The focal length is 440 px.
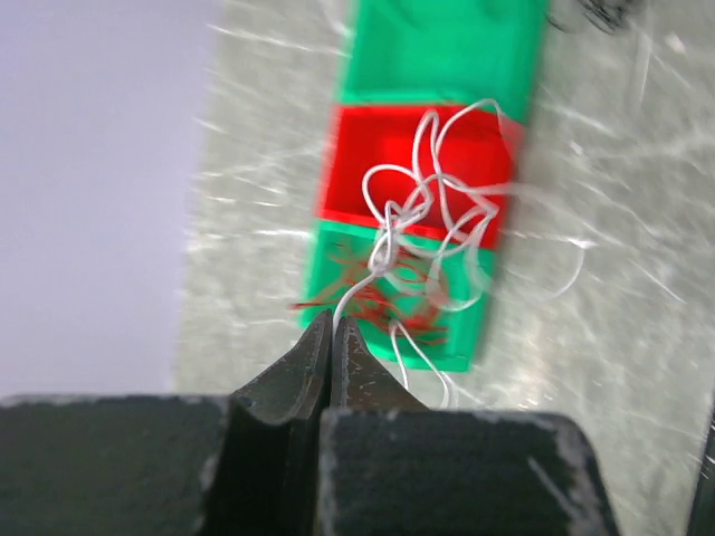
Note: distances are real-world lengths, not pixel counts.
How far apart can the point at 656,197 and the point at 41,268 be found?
2.299ft

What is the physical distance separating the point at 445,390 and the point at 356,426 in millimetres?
462

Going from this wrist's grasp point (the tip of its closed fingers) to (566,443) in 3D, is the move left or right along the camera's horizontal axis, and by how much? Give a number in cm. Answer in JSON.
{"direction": "right", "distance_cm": 2.2}

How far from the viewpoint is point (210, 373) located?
688 mm

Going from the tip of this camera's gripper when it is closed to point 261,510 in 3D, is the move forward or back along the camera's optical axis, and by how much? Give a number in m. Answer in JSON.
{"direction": "back", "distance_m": 0.099}

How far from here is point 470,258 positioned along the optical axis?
0.410 meters

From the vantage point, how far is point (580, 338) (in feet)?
1.304

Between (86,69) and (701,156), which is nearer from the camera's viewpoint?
(701,156)

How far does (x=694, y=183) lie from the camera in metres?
0.354

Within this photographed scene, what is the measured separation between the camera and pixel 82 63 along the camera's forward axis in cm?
56.5

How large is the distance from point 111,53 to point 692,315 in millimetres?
733

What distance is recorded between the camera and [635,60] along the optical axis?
0.380 metres

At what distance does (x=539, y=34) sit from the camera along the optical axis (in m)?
0.396

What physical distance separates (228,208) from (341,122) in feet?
0.941

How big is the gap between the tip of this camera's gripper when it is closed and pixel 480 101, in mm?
315

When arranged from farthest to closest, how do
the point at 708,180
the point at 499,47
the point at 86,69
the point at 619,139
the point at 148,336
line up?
the point at 148,336, the point at 86,69, the point at 499,47, the point at 619,139, the point at 708,180

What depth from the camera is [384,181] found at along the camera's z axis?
51.3cm

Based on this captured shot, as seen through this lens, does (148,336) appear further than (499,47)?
Yes

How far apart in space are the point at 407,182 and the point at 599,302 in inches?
9.12

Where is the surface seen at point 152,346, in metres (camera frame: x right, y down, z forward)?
(-0.336, 0.126, 0.719)

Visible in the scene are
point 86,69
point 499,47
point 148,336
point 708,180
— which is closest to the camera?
point 708,180

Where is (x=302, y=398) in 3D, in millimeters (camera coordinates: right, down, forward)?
(-10, 23, 78)

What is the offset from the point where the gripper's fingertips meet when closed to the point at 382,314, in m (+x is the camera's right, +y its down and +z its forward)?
(0.036, 0.031, 0.343)

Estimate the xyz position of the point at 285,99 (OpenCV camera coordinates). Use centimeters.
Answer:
(-9.9, -24.1, 61.3)

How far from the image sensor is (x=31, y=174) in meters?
0.542

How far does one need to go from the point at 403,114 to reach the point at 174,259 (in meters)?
0.480
